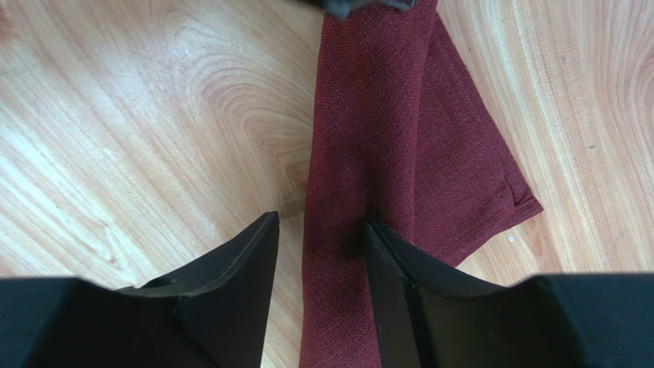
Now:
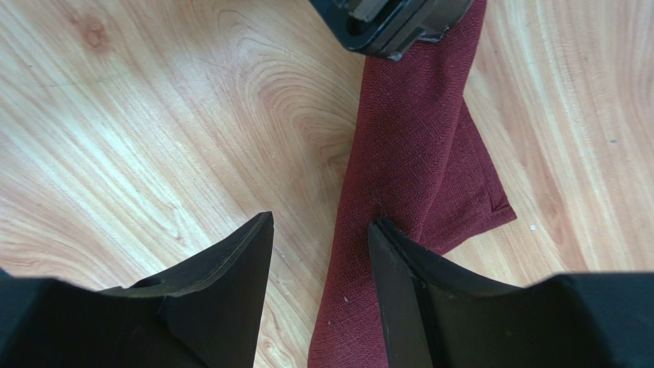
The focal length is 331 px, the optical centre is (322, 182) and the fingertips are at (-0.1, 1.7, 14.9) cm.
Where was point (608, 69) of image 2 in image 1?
[586, 71]
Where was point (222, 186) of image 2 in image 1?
[162, 199]
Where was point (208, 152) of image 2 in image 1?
[144, 160]
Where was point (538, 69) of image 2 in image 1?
[515, 69]
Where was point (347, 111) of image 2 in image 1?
[305, 113]
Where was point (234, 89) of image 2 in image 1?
[173, 87]
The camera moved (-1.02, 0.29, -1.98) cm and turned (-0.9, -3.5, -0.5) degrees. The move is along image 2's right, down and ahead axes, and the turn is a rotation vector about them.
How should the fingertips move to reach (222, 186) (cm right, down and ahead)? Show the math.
In image 1: (162, 199)
Lens distortion: small
Corrected for the turn = (162, 199) rotated by (0.9, 3.5, 0.5) degrees = (186, 192)
Disparity in x = 186 - 222 = -36 px
Pixels from centre = 186 - 322 = -136 px
Depth = (focal length * move right - pixels from centre * move ahead) / disparity = (331 * (-1.02) - (-136) * (-1.98)) / (-36) = (-337.62 - 269.28) / (-36) = -606.9 / (-36) = 16.9 cm
Right of the camera = (x - centre x) * depth / focal length = (222 - 322) * 16.9 / 331 = -5.1 cm
Down from the camera = (y - centre y) * depth / focal length = (186 - 182) * 16.9 / 331 = 0.2 cm
From the fingertips = (right, down, depth) - fingertips = (-5.1, 0.2, 16.9) - (-0.1, 1.7, 14.9) = (-5.0, -1.5, 2.0) cm
If I closed now, would that point be between the fingertips? no
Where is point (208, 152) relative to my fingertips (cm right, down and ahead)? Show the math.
In image 1: (144, 160)
Lens distortion: small
Corrected for the turn = (144, 160) rotated by (0.9, 3.5, 0.5) degrees = (169, 154)
Disparity in x = 169 - 208 = -39 px
Pixels from centre = 169 - 322 = -153 px
Depth = (focal length * move right - pixels from centre * move ahead) / disparity = (331 * (-1.02) - (-153) * (-1.98)) / (-39) = (-337.62 - 302.94) / (-39) = -640.56 / (-39) = 16.4 cm
Right of the camera = (x - centre x) * depth / focal length = (208 - 322) * 16.4 / 331 = -5.6 cm
Down from the camera = (y - centre y) * depth / focal length = (152 - 182) * 16.4 / 331 = -1.5 cm
From the fingertips = (right, down, depth) - fingertips = (-5.6, -1.5, 16.4) - (-0.1, 1.7, 14.9) = (-5.5, -3.2, 1.5) cm
If I closed now, would that point be between the fingertips? no
